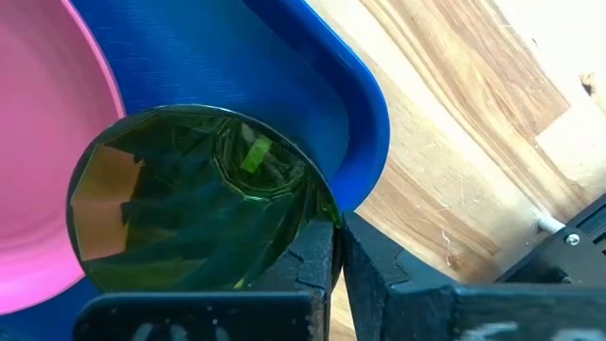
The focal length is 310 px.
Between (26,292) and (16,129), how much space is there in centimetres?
10.5

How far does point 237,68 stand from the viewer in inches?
7.49

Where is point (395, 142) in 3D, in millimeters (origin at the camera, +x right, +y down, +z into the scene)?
(62, -21, 220)

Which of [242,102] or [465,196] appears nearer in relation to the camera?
[242,102]

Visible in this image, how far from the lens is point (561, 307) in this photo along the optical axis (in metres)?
0.035

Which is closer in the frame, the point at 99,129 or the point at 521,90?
the point at 99,129

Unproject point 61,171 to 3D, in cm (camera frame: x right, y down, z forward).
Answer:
(-16.0, 0.0, 19.6)

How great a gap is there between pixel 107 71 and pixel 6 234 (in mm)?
152

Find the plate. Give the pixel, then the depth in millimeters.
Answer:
(39, 142), 188 millimeters

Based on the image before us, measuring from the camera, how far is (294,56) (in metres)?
0.190

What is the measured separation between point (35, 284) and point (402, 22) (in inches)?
11.45

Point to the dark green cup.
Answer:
(189, 198)

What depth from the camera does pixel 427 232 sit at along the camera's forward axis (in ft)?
0.824

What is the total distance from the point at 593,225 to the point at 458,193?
0.400 ft

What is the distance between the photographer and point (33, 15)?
154 mm

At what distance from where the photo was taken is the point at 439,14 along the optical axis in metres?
0.191

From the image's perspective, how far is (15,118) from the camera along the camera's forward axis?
0.182 metres

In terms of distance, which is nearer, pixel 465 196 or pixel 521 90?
pixel 521 90

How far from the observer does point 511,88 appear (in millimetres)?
213
